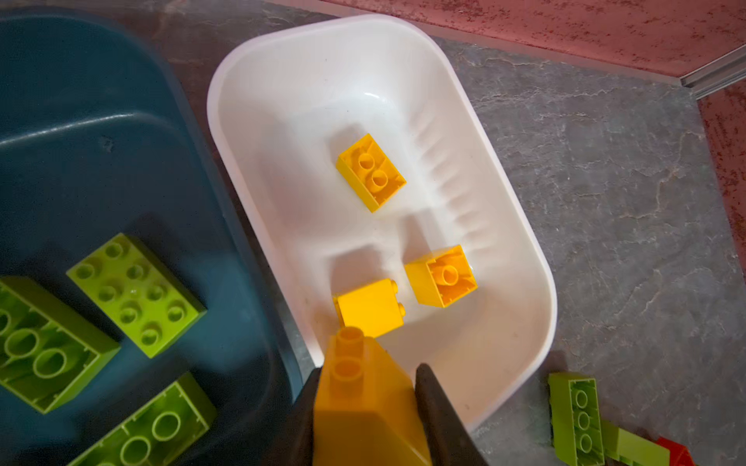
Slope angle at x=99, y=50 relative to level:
76 degrees
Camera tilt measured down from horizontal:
71 degrees
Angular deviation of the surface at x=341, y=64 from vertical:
7 degrees
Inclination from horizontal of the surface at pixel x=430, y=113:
84 degrees
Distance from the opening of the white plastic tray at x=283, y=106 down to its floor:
2.5 in
